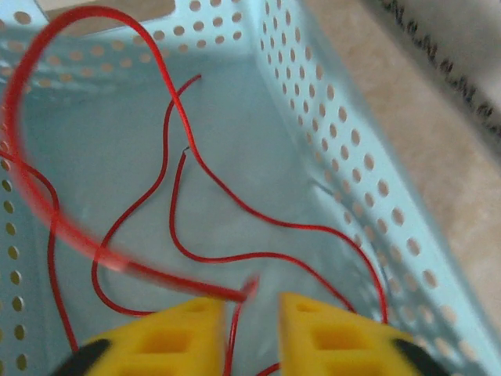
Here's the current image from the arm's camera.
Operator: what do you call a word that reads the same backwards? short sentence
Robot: It's called a palindrome.
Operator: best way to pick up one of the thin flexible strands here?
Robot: Pinch gently near one end, lift slowly
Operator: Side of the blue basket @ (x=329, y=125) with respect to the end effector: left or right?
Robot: right
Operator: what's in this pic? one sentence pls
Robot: Yellow gripper fingers are over a light blue perforated basket with several red cords in it, one of them blurred and looping up close to the camera.
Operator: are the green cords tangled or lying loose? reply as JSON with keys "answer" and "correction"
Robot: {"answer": "lying loose, though some cross", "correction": "the cords are red, not green"}
